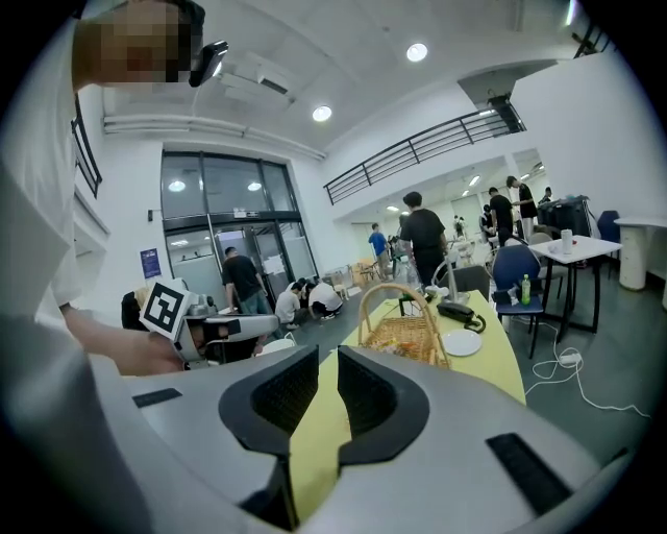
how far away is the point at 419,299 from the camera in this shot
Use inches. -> 9.9 in.
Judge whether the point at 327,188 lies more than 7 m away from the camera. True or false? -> False.
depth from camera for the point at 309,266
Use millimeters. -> 4441 mm.
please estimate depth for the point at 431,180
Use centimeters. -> 328.6 cm.
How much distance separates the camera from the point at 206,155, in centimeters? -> 264.3 cm.
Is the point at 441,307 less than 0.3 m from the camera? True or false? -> False.
